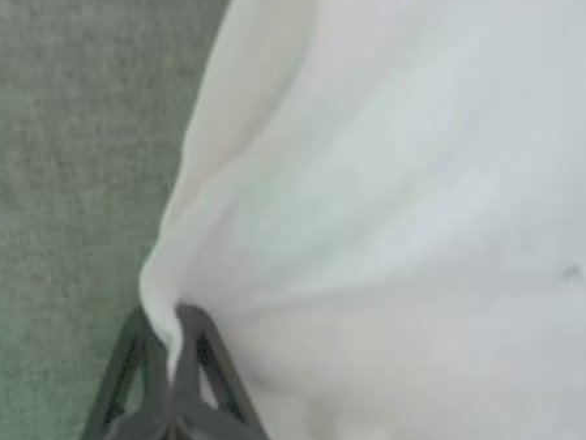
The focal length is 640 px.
What distance separates the spot at column 64, row 283 from the camera, in cm? Round it. Digits only.
9
Estimate how far from the lens the spot at column 191, row 37 is. Answer in cm. Round it. Digits only.
9
Depth estimate for the spot at column 189, row 80, please. Answer in cm. Round it. Digits only.
9
Depth estimate for the spot at column 88, row 35, please. Answer in cm. Round it. Digits only.
8
